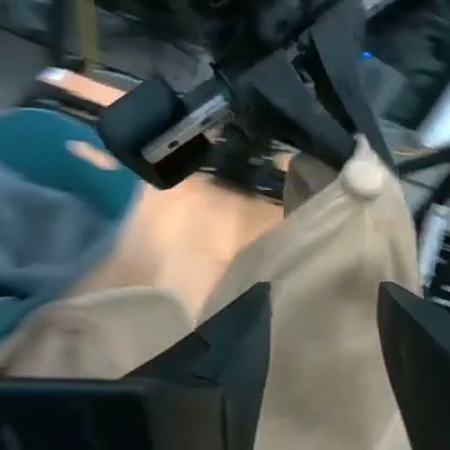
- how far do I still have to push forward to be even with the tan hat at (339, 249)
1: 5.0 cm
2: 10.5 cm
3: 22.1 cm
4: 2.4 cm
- 1
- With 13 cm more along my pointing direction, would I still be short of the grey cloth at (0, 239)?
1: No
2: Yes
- 2
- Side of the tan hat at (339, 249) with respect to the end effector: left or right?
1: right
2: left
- 1
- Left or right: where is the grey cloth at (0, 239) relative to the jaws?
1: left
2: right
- 1
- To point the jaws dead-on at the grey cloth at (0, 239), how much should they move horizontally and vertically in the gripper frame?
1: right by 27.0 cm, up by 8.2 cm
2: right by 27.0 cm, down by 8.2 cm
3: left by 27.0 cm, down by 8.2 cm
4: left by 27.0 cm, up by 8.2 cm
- 3
